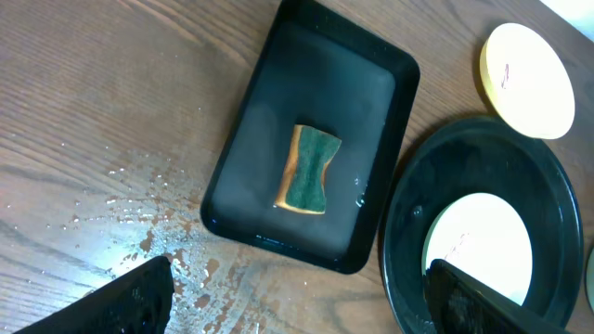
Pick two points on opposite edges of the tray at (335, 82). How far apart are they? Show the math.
Actual span ≈ 27.6 cm
Opposite edges: (277, 252), (353, 24)
Span in pixels = sqrt((353 - 277)^2 + (252 - 24)^2) = 240 px
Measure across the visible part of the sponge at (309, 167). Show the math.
Actual span ≈ 9.0 cm
Opposite edges: (298, 211), (319, 131)
Span in pixels = sqrt((319 - 298)^2 + (211 - 131)^2) = 83 px
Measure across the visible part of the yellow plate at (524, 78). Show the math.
Actual span ≈ 19.1 cm
Opposite edges: (495, 29), (559, 136)
Span in pixels = sqrt((559 - 495)^2 + (136 - 29)^2) = 125 px
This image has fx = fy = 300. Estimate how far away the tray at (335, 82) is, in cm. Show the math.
Depth = focal length * actual span / span in pixels = 300 * 27.6 / 240 = 34.5 cm
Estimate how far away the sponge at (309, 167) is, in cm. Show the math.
Depth = focal length * actual span / span in pixels = 300 * 9.0 / 83 = 32.5 cm
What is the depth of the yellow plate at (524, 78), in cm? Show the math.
Depth = focal length * actual span / span in pixels = 300 * 19.1 / 125 = 45.8 cm
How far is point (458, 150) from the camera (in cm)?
42.3
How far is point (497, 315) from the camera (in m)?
0.062
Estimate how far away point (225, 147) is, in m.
0.313
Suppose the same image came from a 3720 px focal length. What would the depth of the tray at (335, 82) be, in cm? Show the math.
Depth = focal length * actual span / span in pixels = 3720 * 27.6 / 240 = 427.8 cm
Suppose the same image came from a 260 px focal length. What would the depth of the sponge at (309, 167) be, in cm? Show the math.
Depth = focal length * actual span / span in pixels = 260 * 9.0 / 83 = 28.2 cm
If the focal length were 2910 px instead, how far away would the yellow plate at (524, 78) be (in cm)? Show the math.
Depth = focal length * actual span / span in pixels = 2910 * 19.1 / 125 = 444.6 cm
